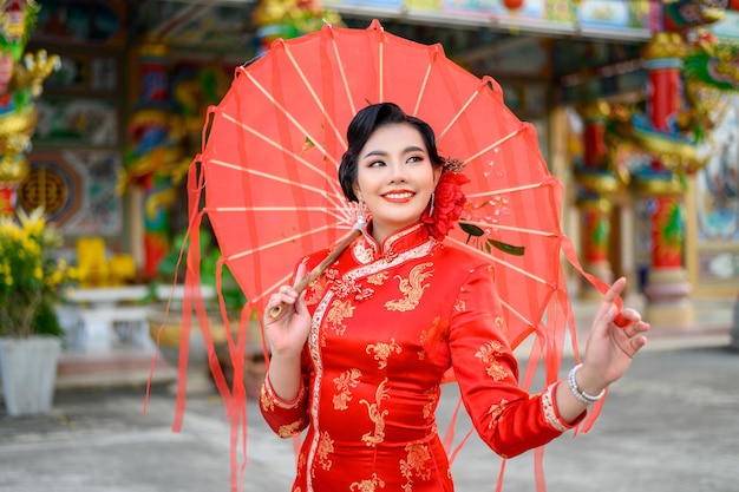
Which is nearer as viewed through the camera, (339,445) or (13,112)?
(339,445)

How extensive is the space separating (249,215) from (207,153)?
0.67ft

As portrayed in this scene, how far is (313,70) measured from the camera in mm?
2686

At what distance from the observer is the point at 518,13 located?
38.5 feet

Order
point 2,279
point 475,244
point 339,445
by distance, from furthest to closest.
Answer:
1. point 2,279
2. point 475,244
3. point 339,445

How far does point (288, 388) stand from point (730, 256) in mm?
17526

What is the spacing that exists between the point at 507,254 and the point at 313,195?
570 mm

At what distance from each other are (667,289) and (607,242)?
533 cm

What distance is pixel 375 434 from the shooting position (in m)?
2.19

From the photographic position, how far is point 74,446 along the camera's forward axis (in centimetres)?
645

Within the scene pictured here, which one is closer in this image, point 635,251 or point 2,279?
point 2,279

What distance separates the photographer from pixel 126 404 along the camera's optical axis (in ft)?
26.8

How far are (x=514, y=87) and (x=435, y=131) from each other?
13.8m

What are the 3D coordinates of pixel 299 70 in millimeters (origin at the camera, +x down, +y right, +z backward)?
(-482, -192, -2688)

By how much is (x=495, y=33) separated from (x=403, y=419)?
12.4 m

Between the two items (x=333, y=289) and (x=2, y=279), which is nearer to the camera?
(x=333, y=289)

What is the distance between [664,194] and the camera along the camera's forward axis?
13453 millimetres

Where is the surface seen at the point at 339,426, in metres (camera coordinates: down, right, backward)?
(0.41, -0.07, -2.22)

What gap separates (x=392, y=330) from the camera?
2158mm

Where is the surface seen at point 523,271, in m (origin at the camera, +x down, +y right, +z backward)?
(0.07, 0.40, -2.58)

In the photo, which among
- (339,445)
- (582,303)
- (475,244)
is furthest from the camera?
(582,303)

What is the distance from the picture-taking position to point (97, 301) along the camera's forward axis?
10977 millimetres

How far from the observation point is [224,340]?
8523 mm
